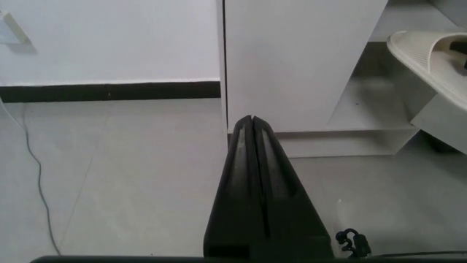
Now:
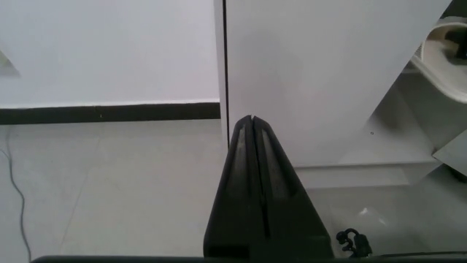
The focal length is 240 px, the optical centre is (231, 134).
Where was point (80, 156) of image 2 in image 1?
[91, 130]
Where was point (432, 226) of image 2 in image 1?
[411, 188]
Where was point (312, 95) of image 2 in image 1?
[298, 56]
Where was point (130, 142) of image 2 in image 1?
[136, 118]
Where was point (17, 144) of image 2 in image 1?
[33, 120]
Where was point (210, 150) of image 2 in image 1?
[210, 124]
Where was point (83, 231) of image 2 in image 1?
[95, 193]
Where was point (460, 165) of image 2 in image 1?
[432, 129]
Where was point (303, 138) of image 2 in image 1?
[292, 100]
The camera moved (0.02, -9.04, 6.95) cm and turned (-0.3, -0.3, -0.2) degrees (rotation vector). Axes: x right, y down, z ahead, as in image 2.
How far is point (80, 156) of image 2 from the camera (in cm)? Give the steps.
Match in image 1: (91, 130)
Lens distortion: small
Without the rotation = (91, 130) rotated by (0.3, 0.3, 0.2) degrees = (93, 128)
Disparity in y = 128 - 156 = -28 px
Pixels from centre = 128 - 134 = -6 px
Depth = (focal length * move down - pixels from centre * move ahead) / disparity = (240 * (-9.04) - (-6) * 6.95) / (-28) = (-2169.6 - (-41.7)) / (-28) = -2127.9 / (-28) = 76.0 cm
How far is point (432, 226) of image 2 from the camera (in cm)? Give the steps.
Match in image 1: (411, 188)
Lens distortion: too large to triangulate
Depth by eye ~ 65.9 cm
